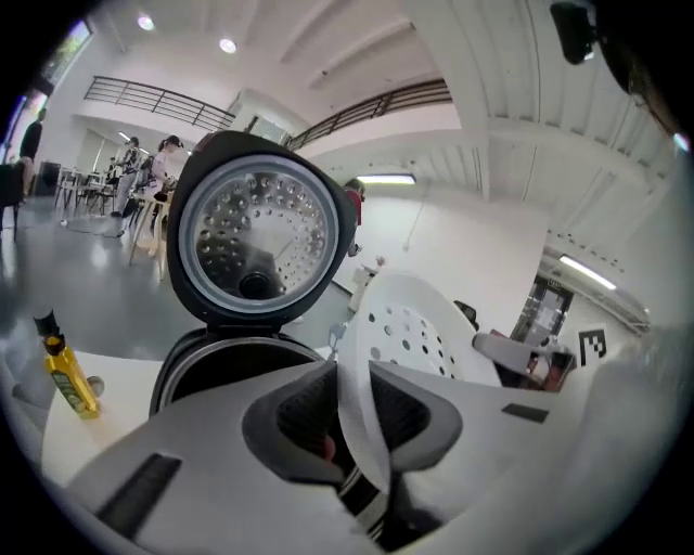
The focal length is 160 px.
Measured from the camera, the surface at x=488, y=267 is 1.77m away.
Weighing the surface at x=427, y=184 against the surface at x=470, y=216 for camera distance, the nearer is the surface at x=470, y=216.
Measured point to point, the surface at x=488, y=267 and the surface at x=361, y=272 are 1.81m apart.
The straight-line distance between the surface at x=470, y=216 and the surface at x=473, y=243 is 0.43m.
Going straight from the surface at x=336, y=304 to the surface at x=468, y=224 covers 2.37m.
The surface at x=468, y=224 sits 2.00m from the camera.
